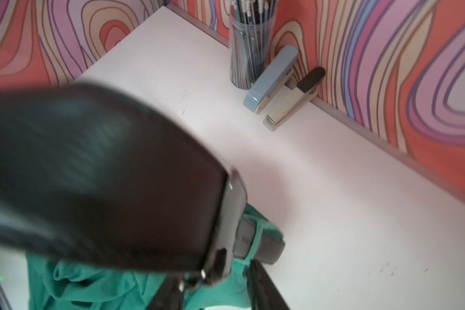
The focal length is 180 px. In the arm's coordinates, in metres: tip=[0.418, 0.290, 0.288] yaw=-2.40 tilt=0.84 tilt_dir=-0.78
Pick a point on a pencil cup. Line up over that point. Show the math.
Pencil cup: at (250, 37)
Going straight down, the gripper lands at: (226, 249)
Gap right in the picture ≈ 0.047 m
Gap up in the picture ≈ 0.342 m
Picture right, in the arm's axes = (cos(yaw), sin(yaw)) = (cos(-2.40), sin(-2.40)) = (-0.737, -0.675)
Picture up, in the arm's axes = (-sin(yaw), cos(yaw)) = (0.675, -0.737)
Move = gap right · picture right + gap up · picture up = 0.047 · (-0.737, -0.675) + 0.342 · (0.675, -0.737) = (0.196, -0.284) m
New position = tip + move = (0.418, 0.290) + (0.196, -0.284) = (0.614, 0.006) m
Length of the move = √(0.196² + (-0.284)²) = 0.345 m
Already lined up (within 0.02 m)? 0.345 ≥ 0.02, so no
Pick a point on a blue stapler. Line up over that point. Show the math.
Blue stapler: at (278, 72)
Going straight down, the gripper lands at: (226, 249)
Gap right in the picture ≈ 0.113 m
Gap up in the picture ≈ 0.332 m
Picture right, in the arm's axes = (cos(yaw), sin(yaw)) = (cos(-2.40), sin(-2.40)) = (-0.737, -0.675)
Picture up, in the arm's axes = (-sin(yaw), cos(yaw)) = (0.675, -0.737)
Move = gap right · picture right + gap up · picture up = 0.113 · (-0.737, -0.675) + 0.332 · (0.675, -0.737) = (0.141, -0.321) m
New position = tip + move = (0.418, 0.290) + (0.141, -0.321) = (0.559, -0.031) m
Length of the move = √(0.141² + (-0.321)²) = 0.351 m
Already lined up (within 0.02 m)? 0.351 ≥ 0.02, so no
